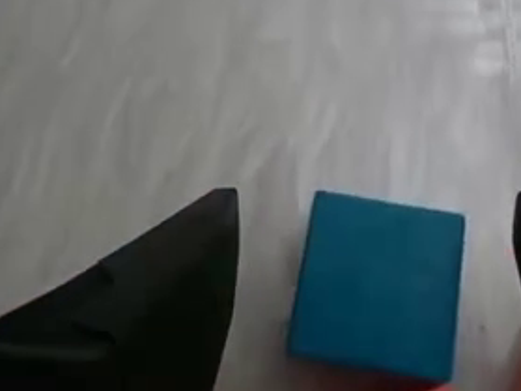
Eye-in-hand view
Query: Can the hand, opened 5 cm, get around the blue block at <381, 266>?
A) Yes
B) No
Result: A
